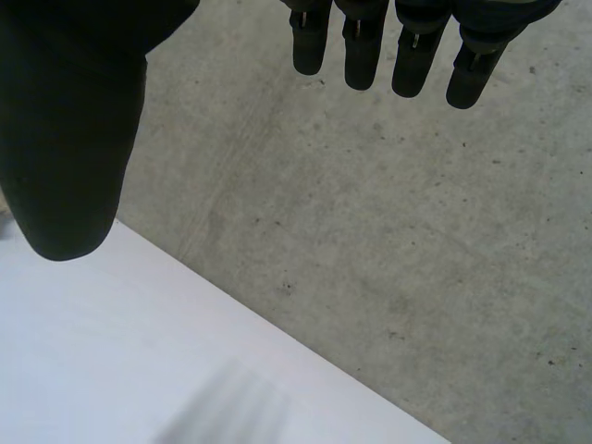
nearer the camera, pixel (197, 66) or pixel (181, 428): pixel (181, 428)
sensor-to-pixel (485, 348) distance: 0.609 m
pixel (496, 394) distance from viewpoint: 0.609 m
pixel (108, 284) depth from viewpoint: 0.510 m
depth at pixel (170, 425): 0.347 m
pixel (539, 148) distance from viewpoint: 0.578 m
